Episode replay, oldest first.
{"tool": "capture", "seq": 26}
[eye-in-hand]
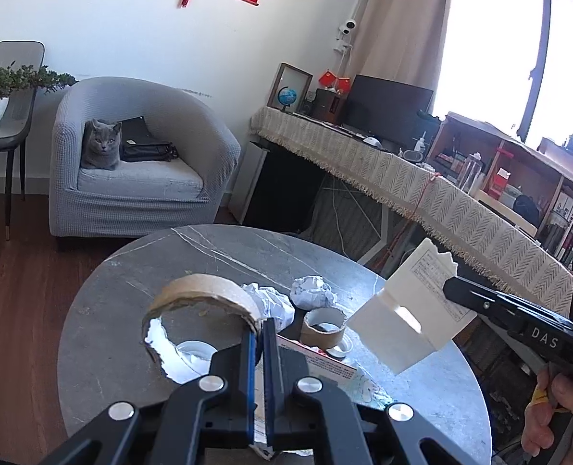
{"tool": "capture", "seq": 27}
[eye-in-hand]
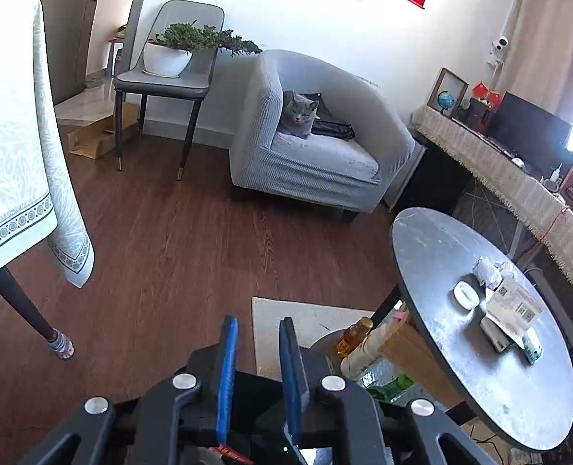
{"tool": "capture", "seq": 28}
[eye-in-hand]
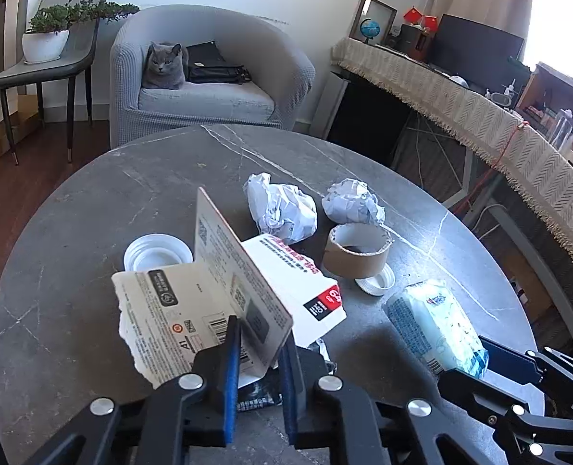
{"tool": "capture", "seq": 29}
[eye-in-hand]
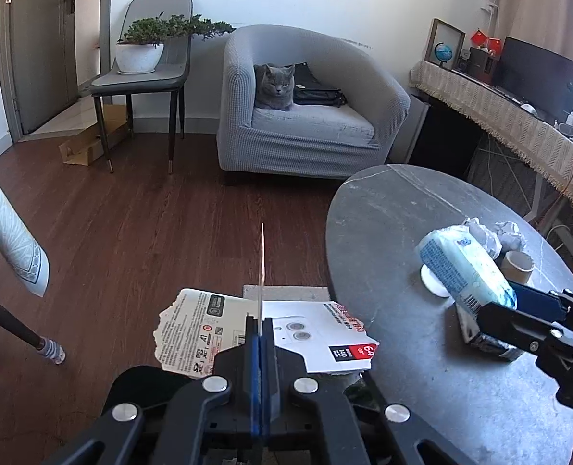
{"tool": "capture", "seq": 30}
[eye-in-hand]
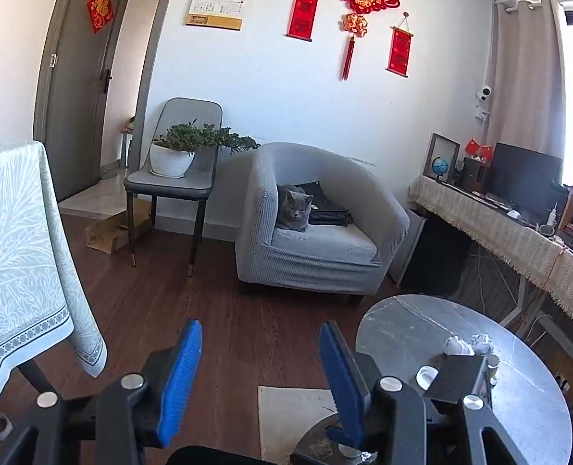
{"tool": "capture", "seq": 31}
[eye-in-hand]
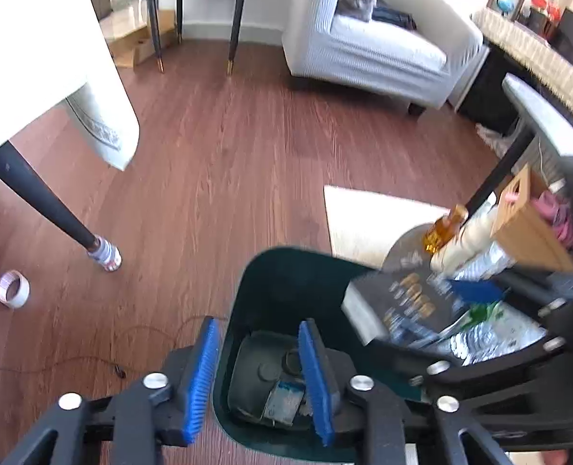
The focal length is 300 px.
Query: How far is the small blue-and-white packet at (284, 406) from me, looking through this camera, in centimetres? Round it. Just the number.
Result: 45
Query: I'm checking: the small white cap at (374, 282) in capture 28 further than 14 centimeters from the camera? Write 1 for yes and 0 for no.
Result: 1
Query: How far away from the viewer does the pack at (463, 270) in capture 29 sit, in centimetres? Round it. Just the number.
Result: 14
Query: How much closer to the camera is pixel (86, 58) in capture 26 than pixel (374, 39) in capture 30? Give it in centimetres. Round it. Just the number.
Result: 46
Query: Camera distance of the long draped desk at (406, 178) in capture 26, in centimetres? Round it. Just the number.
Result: 98
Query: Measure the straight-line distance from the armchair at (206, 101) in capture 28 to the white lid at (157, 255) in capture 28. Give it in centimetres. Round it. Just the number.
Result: 88
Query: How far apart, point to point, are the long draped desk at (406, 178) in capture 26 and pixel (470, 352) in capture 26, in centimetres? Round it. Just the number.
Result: 87
